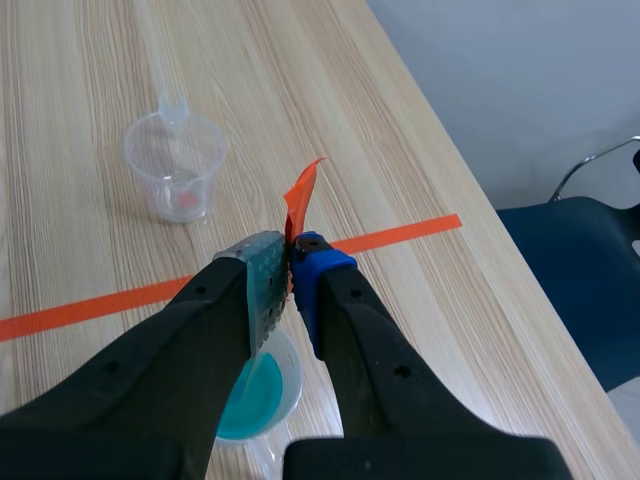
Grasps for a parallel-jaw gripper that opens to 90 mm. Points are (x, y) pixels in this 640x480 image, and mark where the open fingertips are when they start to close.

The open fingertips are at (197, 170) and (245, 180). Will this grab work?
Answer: Yes

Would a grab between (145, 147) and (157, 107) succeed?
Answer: No

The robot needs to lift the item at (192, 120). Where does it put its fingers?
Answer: [[113, 151], [157, 158]]

